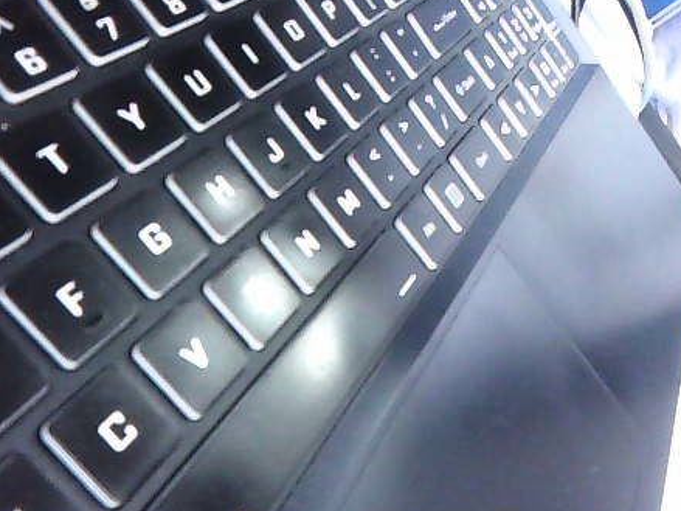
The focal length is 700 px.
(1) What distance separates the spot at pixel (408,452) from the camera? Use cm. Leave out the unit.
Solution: 12.1
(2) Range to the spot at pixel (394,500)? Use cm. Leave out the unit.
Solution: 11.4
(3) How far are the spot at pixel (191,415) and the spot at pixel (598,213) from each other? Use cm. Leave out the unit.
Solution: 15.1
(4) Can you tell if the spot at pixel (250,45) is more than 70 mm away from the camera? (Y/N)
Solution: Y.
